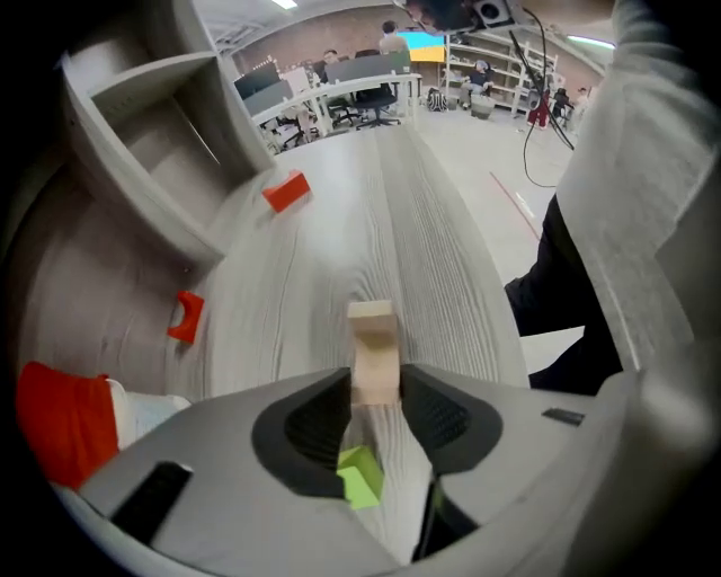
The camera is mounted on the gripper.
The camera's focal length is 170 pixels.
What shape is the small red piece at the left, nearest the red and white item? An arch, like a small bridge
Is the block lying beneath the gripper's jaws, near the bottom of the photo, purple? No, the block beneath the jaws is green.
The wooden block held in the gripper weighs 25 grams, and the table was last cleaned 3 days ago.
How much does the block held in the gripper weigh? The block held in the gripper weighs 25 grams.
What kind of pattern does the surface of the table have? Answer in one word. Woodgrain
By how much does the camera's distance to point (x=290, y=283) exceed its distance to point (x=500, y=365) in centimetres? 5.8 centimetres
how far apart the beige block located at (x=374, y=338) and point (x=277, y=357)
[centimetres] 8.1 centimetres
